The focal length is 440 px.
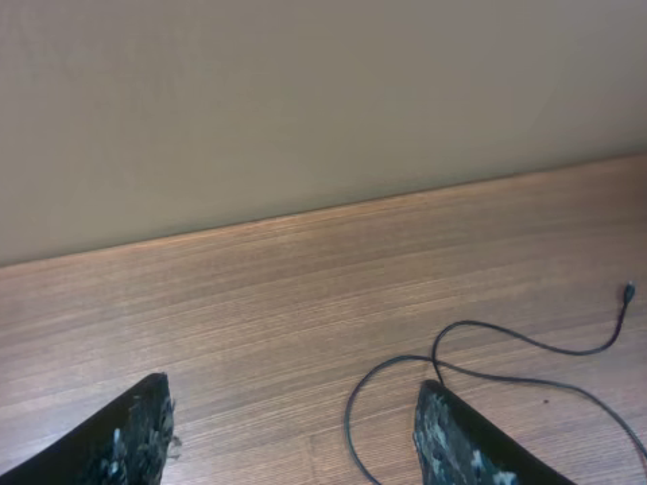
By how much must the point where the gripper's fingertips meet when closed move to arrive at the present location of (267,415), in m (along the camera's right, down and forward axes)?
(-0.051, 0.144, 0.349)

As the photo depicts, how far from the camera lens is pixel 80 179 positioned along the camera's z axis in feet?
1.586

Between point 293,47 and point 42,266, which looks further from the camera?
point 42,266

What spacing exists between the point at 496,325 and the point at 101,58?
0.493 meters

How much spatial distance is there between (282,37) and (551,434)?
0.467m

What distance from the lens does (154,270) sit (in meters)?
0.546

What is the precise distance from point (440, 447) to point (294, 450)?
1.265 ft

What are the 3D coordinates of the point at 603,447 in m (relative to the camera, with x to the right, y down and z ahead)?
(0.269, 0.199, 0.433)

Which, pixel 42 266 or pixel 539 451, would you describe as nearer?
pixel 539 451

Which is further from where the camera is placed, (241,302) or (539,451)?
(241,302)

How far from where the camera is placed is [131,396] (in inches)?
3.04

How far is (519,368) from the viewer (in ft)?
1.572

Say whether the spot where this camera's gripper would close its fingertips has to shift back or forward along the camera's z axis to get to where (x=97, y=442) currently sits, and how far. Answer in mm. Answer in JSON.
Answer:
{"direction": "back", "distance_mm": 34}

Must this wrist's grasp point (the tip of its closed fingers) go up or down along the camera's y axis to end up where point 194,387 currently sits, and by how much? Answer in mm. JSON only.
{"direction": "down", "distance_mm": 121}

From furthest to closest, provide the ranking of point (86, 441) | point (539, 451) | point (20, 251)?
1. point (20, 251)
2. point (539, 451)
3. point (86, 441)

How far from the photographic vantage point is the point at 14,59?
0.365 meters

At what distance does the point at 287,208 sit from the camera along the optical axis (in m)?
0.610

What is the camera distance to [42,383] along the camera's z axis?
45.8 centimetres

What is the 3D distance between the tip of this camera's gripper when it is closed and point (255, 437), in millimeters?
378

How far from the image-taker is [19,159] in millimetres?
443

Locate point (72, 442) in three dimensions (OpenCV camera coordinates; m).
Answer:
(-0.037, 0.029, 0.061)

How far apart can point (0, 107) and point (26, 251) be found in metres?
0.224

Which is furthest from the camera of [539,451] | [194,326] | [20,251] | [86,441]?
[20,251]

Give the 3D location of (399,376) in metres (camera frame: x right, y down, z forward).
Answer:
(0.080, 0.143, 0.471)

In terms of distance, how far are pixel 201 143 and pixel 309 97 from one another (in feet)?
0.430

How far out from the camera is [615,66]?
1.793 ft

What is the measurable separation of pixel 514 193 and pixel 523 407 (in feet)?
0.994
